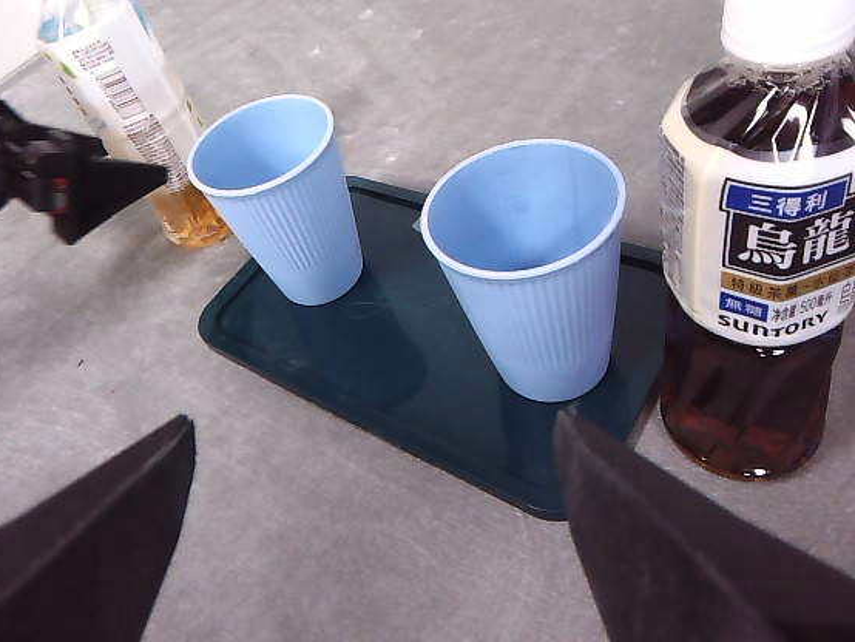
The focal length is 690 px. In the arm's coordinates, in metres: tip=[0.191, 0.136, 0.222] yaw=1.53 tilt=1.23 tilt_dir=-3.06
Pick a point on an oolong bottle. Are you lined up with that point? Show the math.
Oolong bottle: pixel (763, 210)
Spot straight below the gripper: below the picture
Error right in the picture: about 0.095 m
Error up in the picture: about 0.077 m
Picture right, in the arm's axes = (cos(yaw), sin(yaw)) = (cos(1.53), sin(1.53)) = (0.041, 0.999)
Picture up, in the arm's axes = (-sin(yaw), cos(yaw)) = (-0.999, 0.041)
Move = error right * picture right + error up * picture up = 0.095 * (0.041, 0.999) + 0.077 * (-0.999, 0.041) = (-0.073, 0.098) m
Target = tip + move = (0.191, 0.136) + (-0.073, 0.098) = (0.118, 0.234) m
Length of the move = sqrt((-0.073)^2 + 0.098^2) = 0.122 m
Lined up (within 0.02 m)? 0.122 >= 0.02, so no
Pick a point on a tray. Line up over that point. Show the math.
Tray: pixel (377, 381)
Spot straight below the gripper: below the picture
Error right in the picture: about -0.057 m
Error up in the picture: about 0.160 m
Picture right, in the arm's axes = (cos(yaw), sin(yaw)) = (cos(1.53), sin(1.53)) = (0.041, 0.999)
Picture up, in the arm's axes = (-sin(yaw), cos(yaw)) = (-0.999, 0.041)
Move = error right * picture right + error up * picture up = -0.057 * (0.041, 0.999) + 0.160 * (-0.999, 0.041) = (-0.162, -0.050) m
Target = tip + move = (0.191, 0.136) + (-0.162, -0.050) = (0.029, 0.086) m
Length of the move = sqrt((-0.162)^2 + (-0.050)^2) = 0.170 m
Lined up to begin with (within 0.02 m)? 0.170 >= 0.02, so no
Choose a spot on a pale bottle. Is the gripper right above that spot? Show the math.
Pale bottle: pixel (121, 87)
Spot straight below the gripper: below the picture
Error right in the picture: about -0.158 m
Error up in the picture: about 0.281 m
Picture right, in the arm's axes = (cos(yaw), sin(yaw)) = (cos(1.53), sin(1.53)) = (0.041, 0.999)
Picture up, in the arm's axes = (-sin(yaw), cos(yaw)) = (-0.999, 0.041)
Move = error right * picture right + error up * picture up = -0.158 * (0.041, 0.999) + 0.281 * (-0.999, 0.041) = (-0.287, -0.146) m
Target = tip + move = (0.191, 0.136) + (-0.287, -0.146) = (-0.096, -0.010) m
Length of the move = sqrt((-0.287)^2 + (-0.146)^2) = 0.322 m
Lined up (within 0.02 m)? 0.322 >= 0.02, so no
